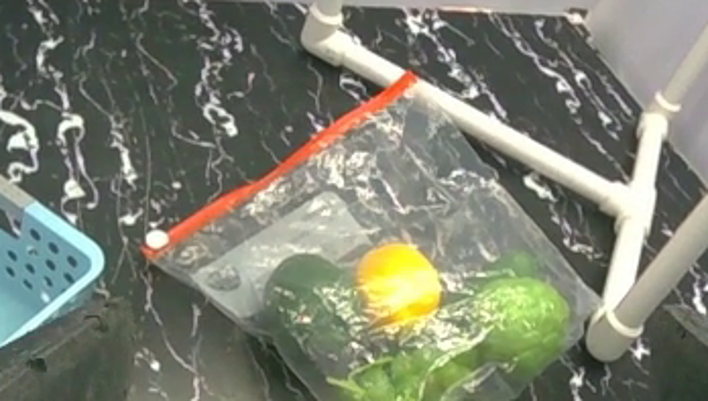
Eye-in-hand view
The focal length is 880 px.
How far is the spot at pixel [21, 47] from me, looking through this camera? Tell me briefly.
30.3 inches or so.
Is the spot at pixel [613, 43] in excess of 110 inches from the lens?
No
When you look at this photo, can you tell me which of the two, the spot at pixel [662, 47] or the spot at pixel [135, 94], is positioned farther away from the camera that took it? Tell me briefly.
It would be the spot at pixel [662, 47].
Give me the range from the camera to the spot at pixel [454, 328]. Tell me briefly.
Looks like 24.0 inches.
Estimate how far from the lens the spot at pixel [597, 100] is. Tell me briefly.
It's 40.5 inches away.
How far is the spot at pixel [135, 94] located from the spot at pixel [21, 47]? Tell me briefly.
That's roughly 4.1 inches.
What distance separates the spot at pixel [363, 190] from the camera? Tell me briefly.
It's about 27.9 inches away.
Can you measure the spot at pixel [597, 100] to the spot at pixel [363, 190]? Tell me briefly.
Around 17.3 inches, point to point.
